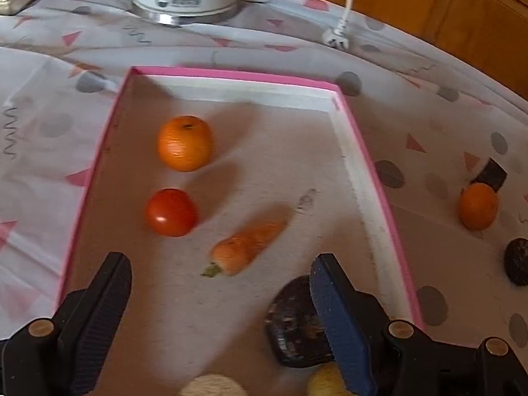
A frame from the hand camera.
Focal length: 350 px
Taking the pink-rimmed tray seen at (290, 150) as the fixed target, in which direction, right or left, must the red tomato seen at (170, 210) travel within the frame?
right

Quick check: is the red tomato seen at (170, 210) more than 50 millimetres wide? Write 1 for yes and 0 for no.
0

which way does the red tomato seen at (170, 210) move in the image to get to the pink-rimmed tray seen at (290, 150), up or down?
up

